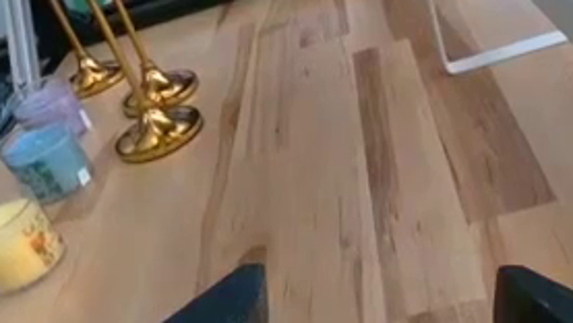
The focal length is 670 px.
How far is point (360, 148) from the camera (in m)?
0.405
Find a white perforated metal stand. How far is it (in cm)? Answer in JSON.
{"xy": [456, 67], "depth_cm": 44.7}
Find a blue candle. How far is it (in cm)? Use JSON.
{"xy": [42, 154], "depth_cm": 45.2}
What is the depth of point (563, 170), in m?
0.331
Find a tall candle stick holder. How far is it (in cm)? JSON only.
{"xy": [166, 125], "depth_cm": 48.3}
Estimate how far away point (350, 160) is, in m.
0.398
